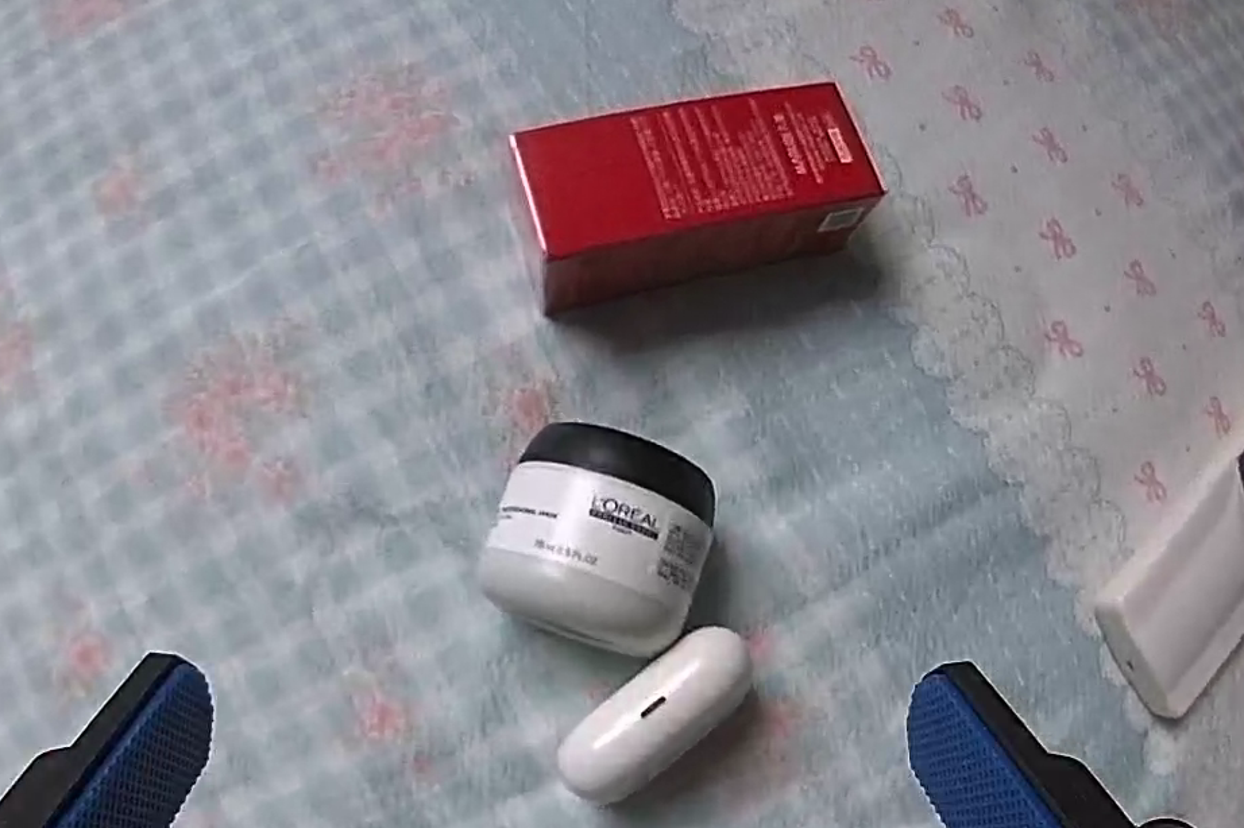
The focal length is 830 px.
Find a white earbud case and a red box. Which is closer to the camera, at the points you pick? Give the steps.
White earbud case: pixel (655, 731), depth ≈ 19.1 cm
Red box: pixel (695, 192), depth ≈ 22.1 cm
Compare the depths: 19.1 < 22.1
Closer to the camera: white earbud case
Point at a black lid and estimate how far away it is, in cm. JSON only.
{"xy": [624, 453], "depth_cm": 20.0}
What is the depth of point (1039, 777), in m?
0.078
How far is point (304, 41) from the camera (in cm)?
27.2
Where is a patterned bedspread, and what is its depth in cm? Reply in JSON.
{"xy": [159, 360], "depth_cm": 24.5}
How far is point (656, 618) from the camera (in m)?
0.195
